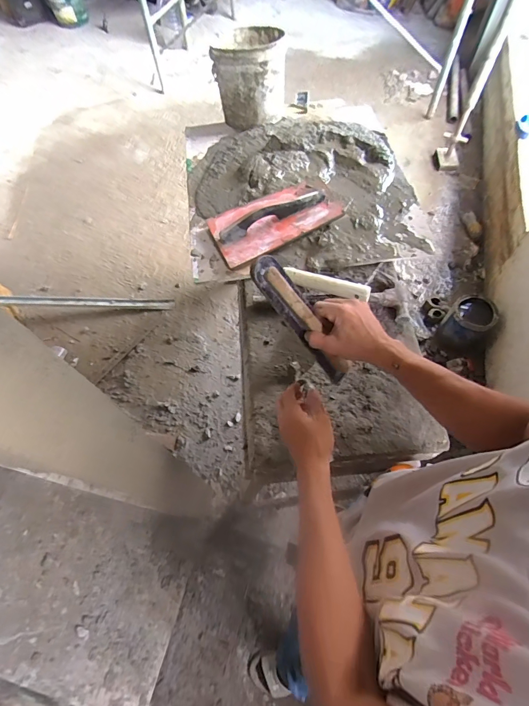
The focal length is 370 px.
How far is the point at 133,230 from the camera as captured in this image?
2.054 meters

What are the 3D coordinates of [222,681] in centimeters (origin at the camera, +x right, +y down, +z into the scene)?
(-13.2, 103.3, 115.7)

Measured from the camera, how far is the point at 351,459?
649 millimetres

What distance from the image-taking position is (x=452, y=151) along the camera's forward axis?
7.137ft

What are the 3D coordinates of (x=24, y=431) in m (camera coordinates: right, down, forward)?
(-0.241, 0.079, 0.369)

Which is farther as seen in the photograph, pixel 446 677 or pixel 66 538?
pixel 66 538

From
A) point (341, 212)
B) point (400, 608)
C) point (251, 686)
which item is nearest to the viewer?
point (400, 608)

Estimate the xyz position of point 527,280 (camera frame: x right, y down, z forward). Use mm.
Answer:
(1005, -278, 1403)

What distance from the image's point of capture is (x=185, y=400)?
1.581 metres

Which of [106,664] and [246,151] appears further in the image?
[106,664]

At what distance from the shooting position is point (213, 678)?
3.798 feet

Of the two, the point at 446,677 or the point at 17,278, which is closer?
the point at 446,677

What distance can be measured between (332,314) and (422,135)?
7.859ft

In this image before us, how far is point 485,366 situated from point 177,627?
61.22 inches

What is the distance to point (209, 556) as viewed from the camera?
1308 millimetres

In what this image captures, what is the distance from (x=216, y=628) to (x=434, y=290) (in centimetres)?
166.9

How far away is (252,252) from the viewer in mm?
822

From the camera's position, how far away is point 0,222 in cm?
214.6

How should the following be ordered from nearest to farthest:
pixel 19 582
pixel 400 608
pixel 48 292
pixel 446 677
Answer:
1. pixel 446 677
2. pixel 400 608
3. pixel 19 582
4. pixel 48 292

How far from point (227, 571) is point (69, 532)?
0.613 m

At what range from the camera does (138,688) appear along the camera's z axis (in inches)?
45.63

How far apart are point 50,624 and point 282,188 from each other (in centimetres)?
154.9

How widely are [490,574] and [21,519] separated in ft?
5.490
